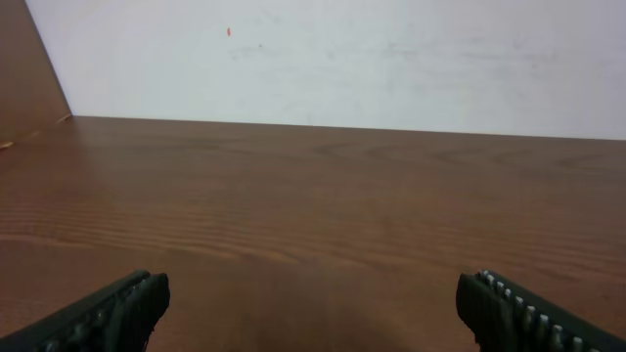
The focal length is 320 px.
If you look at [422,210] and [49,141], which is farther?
[49,141]

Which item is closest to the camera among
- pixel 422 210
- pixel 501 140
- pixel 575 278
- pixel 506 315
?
pixel 506 315

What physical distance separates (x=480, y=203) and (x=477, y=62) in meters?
0.273

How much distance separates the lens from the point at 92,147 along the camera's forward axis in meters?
0.545

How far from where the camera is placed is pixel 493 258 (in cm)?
33.6

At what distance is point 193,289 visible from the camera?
0.298 meters

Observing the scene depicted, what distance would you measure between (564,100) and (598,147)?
0.104m

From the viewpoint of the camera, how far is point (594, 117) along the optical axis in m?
0.577

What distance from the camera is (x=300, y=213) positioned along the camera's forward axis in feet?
1.303

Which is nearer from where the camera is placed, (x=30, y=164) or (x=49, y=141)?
(x=30, y=164)

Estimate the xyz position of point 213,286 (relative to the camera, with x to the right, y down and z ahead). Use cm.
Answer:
(-9.7, 10.5, 30.3)

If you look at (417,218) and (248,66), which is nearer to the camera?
(417,218)

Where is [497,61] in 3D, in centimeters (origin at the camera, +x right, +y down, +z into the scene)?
(31.2, -19.8, 54.1)

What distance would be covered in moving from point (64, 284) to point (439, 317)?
0.352 meters

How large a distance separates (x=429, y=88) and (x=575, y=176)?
0.266m

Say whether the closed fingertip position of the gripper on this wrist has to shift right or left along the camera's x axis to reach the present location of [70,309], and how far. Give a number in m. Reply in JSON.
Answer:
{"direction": "left", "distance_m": 0.052}

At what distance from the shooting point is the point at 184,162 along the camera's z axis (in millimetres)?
502

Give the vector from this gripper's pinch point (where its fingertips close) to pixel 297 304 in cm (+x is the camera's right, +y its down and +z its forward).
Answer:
(-1.5, 8.2, 19.1)

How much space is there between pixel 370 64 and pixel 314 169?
0.737ft

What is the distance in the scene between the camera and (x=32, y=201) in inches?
16.18

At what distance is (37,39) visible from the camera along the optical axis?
22.63 inches

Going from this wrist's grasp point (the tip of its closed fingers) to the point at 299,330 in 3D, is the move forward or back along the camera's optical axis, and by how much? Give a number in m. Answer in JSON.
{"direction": "forward", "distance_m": 0.171}

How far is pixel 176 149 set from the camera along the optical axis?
1.776 feet

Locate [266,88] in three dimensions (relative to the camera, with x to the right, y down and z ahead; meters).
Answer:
(-0.092, -0.166, 0.601)

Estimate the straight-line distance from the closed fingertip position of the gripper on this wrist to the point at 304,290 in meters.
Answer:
0.218

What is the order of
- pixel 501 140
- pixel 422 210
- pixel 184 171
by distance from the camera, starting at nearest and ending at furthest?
pixel 422 210 → pixel 184 171 → pixel 501 140

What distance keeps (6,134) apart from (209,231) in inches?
18.06
